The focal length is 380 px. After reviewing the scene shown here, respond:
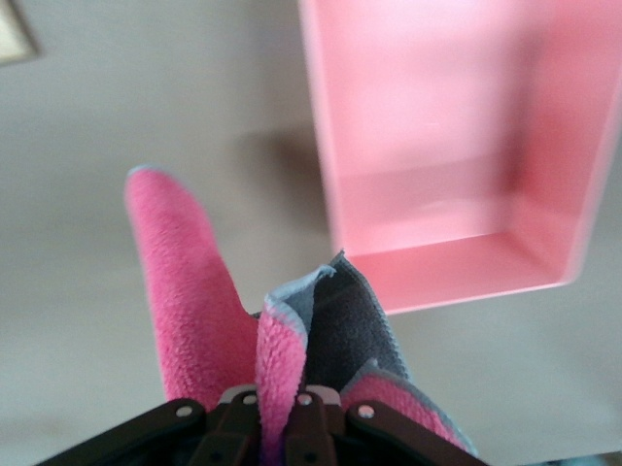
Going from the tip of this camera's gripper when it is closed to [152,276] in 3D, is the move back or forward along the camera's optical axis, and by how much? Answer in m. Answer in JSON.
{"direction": "forward", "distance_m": 0.040}

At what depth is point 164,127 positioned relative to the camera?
378 millimetres

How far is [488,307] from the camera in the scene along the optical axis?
1.779 feet

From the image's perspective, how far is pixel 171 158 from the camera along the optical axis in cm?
39.5

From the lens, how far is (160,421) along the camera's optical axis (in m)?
0.104

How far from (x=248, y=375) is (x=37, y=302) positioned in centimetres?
45.4

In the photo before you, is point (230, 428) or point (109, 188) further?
point (109, 188)

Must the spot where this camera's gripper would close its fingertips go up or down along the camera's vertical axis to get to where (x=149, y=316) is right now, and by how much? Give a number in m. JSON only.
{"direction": "down", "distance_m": 0.051}

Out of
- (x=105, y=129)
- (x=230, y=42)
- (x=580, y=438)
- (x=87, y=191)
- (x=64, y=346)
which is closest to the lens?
(x=230, y=42)

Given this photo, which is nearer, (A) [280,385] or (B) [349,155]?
(A) [280,385]

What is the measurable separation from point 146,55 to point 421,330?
48.9 centimetres

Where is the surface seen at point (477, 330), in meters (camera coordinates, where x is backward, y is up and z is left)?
(-0.566, -0.146, -0.248)

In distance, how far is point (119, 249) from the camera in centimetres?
44.5

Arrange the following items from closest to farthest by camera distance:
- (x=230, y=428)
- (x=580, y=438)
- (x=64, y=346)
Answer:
(x=230, y=428)
(x=64, y=346)
(x=580, y=438)

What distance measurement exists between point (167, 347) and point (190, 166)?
26.9cm

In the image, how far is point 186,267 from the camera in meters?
0.197

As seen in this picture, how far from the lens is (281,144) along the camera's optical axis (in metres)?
0.396

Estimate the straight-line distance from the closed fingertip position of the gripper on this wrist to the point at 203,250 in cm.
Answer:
8.4

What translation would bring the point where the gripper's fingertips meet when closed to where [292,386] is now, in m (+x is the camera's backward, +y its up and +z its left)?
(0.045, 0.012, -0.004)

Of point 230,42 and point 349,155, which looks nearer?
point 230,42

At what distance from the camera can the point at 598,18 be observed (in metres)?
0.296

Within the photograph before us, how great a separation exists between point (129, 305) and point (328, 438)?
0.468 m

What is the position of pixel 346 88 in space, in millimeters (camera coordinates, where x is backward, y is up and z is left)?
(-372, 145, -33)

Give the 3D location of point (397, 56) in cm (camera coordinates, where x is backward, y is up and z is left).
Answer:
(-36.1, 17.2, -8.1)

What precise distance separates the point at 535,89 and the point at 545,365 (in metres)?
0.469

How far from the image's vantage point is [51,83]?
0.349 m

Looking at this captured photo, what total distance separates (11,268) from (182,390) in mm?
427
